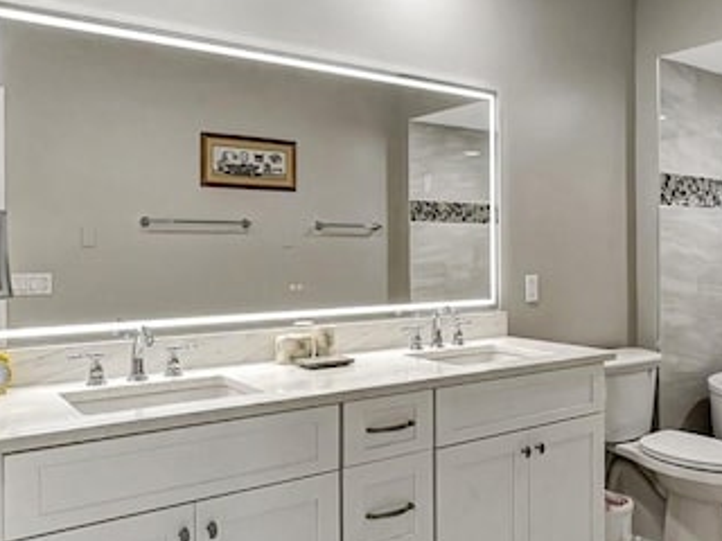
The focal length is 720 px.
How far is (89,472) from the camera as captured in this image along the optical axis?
5.01ft

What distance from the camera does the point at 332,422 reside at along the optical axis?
72.5 inches

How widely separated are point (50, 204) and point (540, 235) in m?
1.91

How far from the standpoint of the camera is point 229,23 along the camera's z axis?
2.32m

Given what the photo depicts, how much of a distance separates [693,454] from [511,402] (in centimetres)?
104

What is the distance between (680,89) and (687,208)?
590mm

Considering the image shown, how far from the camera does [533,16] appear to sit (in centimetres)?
306

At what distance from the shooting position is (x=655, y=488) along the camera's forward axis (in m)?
3.02

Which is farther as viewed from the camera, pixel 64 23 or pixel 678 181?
pixel 678 181

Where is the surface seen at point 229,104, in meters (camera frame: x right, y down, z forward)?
(-0.41, -0.52, 2.33)

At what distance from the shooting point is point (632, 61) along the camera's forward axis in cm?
344

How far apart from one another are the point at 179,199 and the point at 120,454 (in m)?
0.91

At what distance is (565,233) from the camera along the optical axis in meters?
3.15

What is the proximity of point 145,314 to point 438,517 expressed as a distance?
105cm

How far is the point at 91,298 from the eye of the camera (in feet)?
6.92

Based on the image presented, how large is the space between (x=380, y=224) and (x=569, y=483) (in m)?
1.14

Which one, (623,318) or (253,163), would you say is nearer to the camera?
(253,163)

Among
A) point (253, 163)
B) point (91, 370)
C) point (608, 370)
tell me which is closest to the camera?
point (91, 370)

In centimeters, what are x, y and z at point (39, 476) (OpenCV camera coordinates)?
(-63, 41, 148)

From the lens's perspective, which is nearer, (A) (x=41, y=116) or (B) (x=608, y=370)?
(A) (x=41, y=116)

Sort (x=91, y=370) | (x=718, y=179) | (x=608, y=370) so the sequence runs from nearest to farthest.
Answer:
(x=91, y=370)
(x=608, y=370)
(x=718, y=179)

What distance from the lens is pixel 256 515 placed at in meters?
1.72

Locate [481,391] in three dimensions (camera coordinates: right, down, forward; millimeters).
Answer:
(370, 368, 2136)
